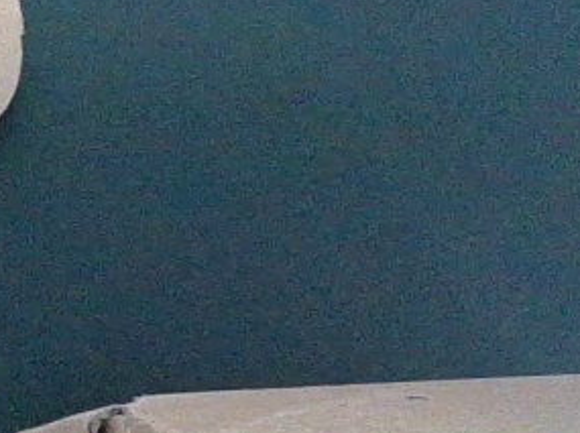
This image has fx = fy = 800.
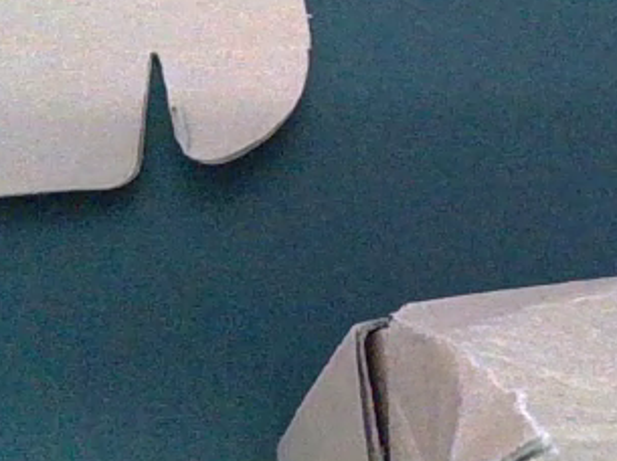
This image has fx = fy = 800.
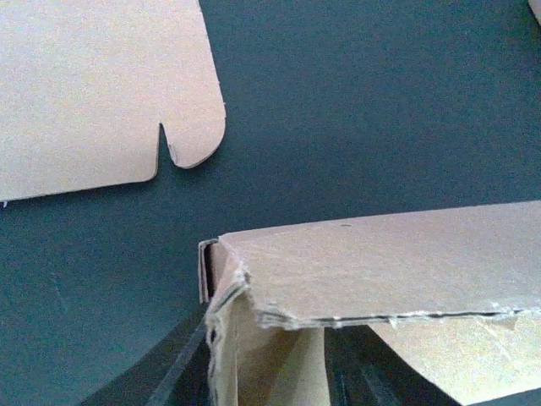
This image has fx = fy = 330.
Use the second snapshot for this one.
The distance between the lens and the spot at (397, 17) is 0.339 metres.
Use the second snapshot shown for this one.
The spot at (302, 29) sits 0.325 metres from the camera.
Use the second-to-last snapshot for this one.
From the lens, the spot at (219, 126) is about 0.301 metres away.
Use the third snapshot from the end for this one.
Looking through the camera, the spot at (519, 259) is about 0.383 metres away.
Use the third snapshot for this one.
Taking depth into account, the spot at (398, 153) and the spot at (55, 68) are 0.338 metres apart.
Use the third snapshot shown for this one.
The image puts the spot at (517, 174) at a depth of 0.380 metres.
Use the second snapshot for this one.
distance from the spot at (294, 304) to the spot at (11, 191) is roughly 0.103 metres
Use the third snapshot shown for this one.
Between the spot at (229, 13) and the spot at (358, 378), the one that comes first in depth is the spot at (358, 378).
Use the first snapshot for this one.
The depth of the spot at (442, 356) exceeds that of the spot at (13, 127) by 0.060 metres.
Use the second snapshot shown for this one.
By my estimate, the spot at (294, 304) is 0.294 metres from the camera.
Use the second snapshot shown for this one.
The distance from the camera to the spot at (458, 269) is 0.306 metres.
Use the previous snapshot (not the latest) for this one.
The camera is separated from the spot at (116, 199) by 0.299 metres.
